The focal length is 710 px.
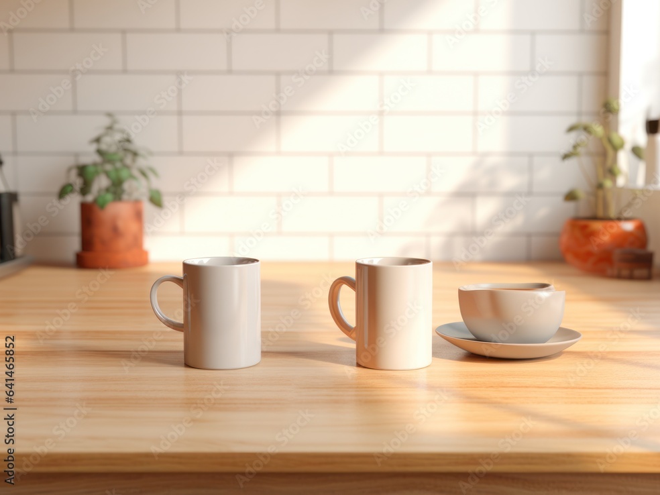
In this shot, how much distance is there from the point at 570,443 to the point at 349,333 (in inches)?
12.2

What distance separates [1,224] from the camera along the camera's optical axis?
168cm

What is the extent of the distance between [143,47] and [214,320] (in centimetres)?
136

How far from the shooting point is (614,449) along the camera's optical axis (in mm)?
538

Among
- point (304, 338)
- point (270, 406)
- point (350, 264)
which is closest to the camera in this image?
point (270, 406)

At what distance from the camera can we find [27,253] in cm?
197

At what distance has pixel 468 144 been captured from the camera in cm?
195

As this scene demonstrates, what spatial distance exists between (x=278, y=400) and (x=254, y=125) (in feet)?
4.46

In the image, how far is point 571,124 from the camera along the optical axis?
1.96m

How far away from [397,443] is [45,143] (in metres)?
1.66

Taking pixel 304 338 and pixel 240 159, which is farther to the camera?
pixel 240 159

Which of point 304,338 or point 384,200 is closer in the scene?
point 304,338

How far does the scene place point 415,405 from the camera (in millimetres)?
640

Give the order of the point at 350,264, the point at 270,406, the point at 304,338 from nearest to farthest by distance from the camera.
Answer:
the point at 270,406 < the point at 304,338 < the point at 350,264

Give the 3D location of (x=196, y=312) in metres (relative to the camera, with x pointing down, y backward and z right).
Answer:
(0.07, -0.75, -0.14)

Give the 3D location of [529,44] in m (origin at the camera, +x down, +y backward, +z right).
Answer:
(-0.55, -1.92, 0.54)

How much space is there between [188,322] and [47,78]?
1.39 meters

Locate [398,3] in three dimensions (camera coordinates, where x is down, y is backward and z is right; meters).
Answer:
(-0.65, -1.90, 0.18)

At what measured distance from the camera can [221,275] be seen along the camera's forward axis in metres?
0.74

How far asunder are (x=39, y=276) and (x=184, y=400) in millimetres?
1142

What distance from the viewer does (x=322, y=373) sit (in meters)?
0.75

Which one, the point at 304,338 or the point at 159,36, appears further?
the point at 159,36

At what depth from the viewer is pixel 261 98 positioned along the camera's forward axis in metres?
1.91
